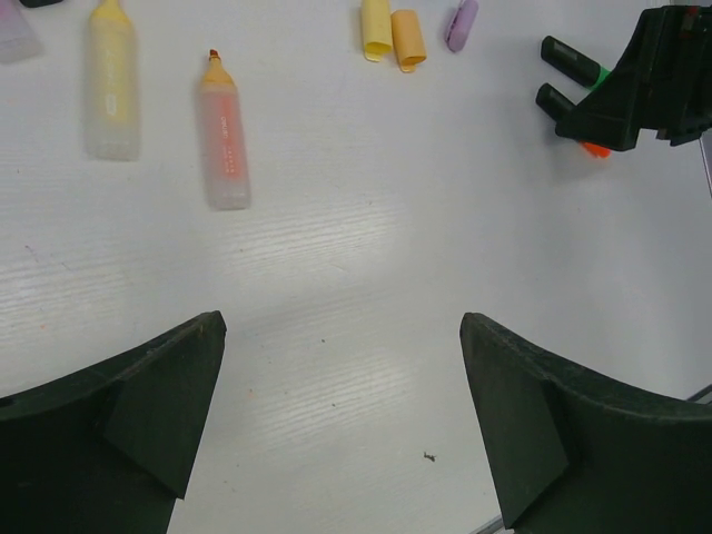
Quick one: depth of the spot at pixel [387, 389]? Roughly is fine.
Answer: It's 13 inches away.
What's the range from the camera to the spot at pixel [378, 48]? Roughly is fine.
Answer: The camera is 13 inches from the spot at pixel [378, 48].
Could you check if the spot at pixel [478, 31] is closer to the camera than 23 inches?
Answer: Yes.
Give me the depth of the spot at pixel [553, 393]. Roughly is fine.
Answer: I'd estimate 3 inches.
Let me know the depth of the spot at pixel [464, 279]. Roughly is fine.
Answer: That's 14 inches.
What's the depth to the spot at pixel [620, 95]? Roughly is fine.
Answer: Depth: 14 inches.
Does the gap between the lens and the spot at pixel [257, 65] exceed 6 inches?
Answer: Yes.
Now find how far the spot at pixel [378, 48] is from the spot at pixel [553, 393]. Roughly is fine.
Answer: Somewhere around 13 inches.
